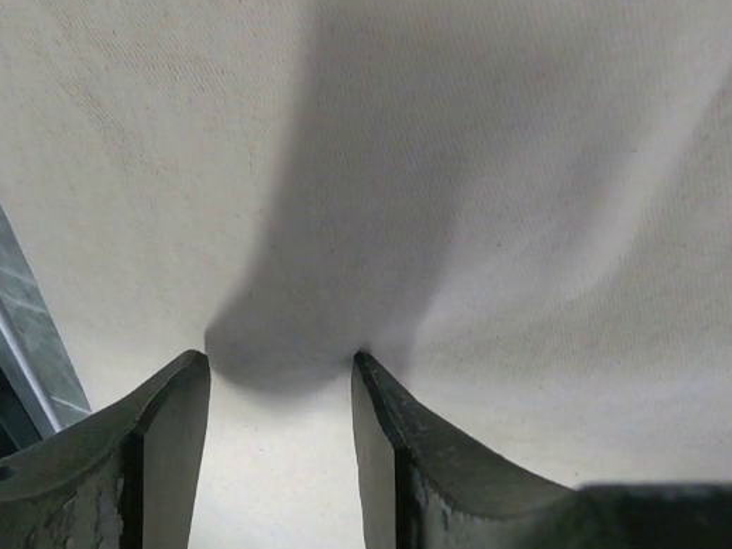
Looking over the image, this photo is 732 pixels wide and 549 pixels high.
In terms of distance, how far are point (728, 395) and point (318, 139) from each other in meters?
0.10

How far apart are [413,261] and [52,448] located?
7.5 cm

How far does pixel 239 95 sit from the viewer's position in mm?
106

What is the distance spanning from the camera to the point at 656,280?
11.9 cm

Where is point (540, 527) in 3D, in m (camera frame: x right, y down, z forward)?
(0.011, 0.017, 0.041)

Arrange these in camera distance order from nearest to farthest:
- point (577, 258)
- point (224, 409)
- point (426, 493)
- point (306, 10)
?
point (426, 493) < point (306, 10) < point (577, 258) < point (224, 409)

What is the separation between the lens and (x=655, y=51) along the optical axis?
9.1cm

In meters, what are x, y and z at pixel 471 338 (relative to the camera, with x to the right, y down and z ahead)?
(0.023, 0.014, 0.137)

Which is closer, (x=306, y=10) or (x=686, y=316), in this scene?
(x=306, y=10)

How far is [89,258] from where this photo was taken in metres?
0.14

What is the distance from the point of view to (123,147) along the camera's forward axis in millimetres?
118

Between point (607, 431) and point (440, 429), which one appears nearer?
point (440, 429)

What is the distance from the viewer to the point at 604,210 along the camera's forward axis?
11.0cm

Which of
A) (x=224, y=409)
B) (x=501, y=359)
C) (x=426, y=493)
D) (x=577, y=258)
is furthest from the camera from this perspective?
(x=224, y=409)

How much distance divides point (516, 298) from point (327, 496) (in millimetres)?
110

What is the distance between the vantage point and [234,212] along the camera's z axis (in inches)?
4.89

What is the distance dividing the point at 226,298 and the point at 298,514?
0.11 meters

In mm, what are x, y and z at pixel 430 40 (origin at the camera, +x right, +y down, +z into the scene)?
(10, -36, 95)

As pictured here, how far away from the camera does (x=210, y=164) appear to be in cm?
11.7

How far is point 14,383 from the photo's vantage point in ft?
0.62

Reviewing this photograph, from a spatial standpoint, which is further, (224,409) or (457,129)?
(224,409)

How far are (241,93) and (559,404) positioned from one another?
0.10 meters
